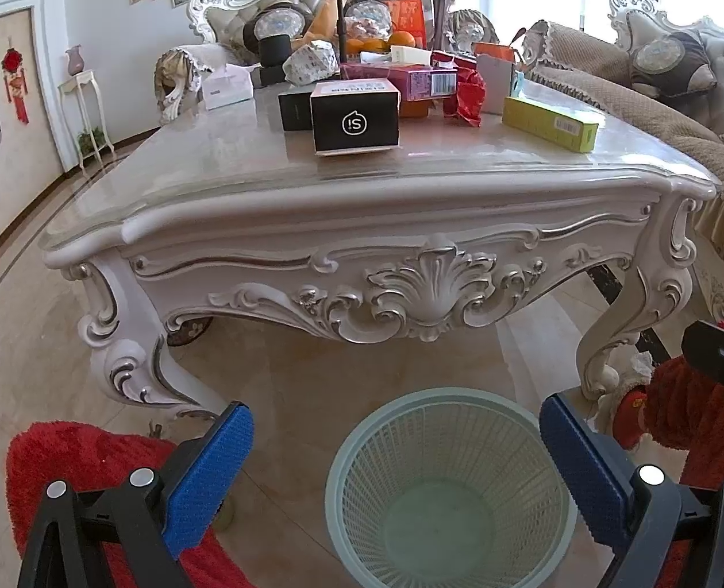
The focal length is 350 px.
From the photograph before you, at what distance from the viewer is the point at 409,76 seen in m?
0.25

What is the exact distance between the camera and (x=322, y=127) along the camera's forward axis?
22.6 centimetres

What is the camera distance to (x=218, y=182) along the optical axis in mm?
242

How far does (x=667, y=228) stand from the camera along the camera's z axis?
0.31 metres

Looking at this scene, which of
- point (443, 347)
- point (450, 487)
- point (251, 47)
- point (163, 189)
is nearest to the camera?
point (163, 189)

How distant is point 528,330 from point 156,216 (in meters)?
0.71

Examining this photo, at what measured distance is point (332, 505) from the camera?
0.28 m

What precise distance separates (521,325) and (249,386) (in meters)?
0.59

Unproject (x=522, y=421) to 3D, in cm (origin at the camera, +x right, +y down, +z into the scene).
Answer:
(17.1, 13.7, 33.5)

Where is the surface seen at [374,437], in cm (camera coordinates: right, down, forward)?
(1.2, 15.4, 35.7)

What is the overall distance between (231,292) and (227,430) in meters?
0.25

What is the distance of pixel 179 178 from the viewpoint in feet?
0.86

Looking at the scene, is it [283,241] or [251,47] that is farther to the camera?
[251,47]

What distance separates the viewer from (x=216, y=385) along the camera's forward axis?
667mm

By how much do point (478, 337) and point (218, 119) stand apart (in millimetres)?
628

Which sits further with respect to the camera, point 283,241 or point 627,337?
point 627,337

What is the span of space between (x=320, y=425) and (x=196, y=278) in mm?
381

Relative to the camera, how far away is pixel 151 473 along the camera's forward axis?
6.9 centimetres

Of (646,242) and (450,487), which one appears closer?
(646,242)

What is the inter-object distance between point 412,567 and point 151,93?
3.66 meters

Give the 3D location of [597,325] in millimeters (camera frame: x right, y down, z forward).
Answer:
(384, 50, 483)

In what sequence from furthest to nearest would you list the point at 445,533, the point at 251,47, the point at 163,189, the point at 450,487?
the point at 251,47
the point at 450,487
the point at 445,533
the point at 163,189

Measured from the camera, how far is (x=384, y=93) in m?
0.22
